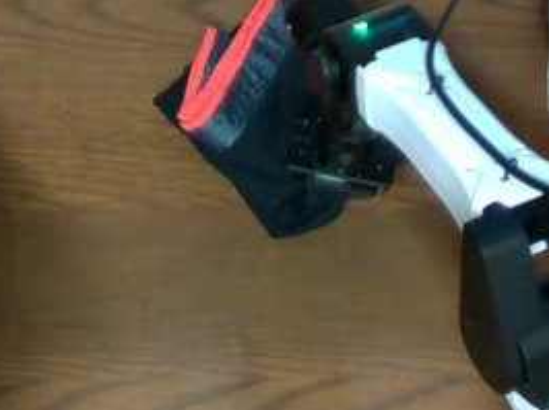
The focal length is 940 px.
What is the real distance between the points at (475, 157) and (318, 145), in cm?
26.8
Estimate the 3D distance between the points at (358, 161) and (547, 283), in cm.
28.3
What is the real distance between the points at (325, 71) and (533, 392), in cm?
28.0
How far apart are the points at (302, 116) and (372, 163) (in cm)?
7.9
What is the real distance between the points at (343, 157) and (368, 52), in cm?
16.6
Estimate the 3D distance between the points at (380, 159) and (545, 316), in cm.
33.0
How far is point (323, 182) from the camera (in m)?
0.878
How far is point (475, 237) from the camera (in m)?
0.553
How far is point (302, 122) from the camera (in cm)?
87.7
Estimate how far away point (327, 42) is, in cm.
72.2
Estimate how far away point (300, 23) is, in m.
0.802
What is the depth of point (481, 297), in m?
0.579
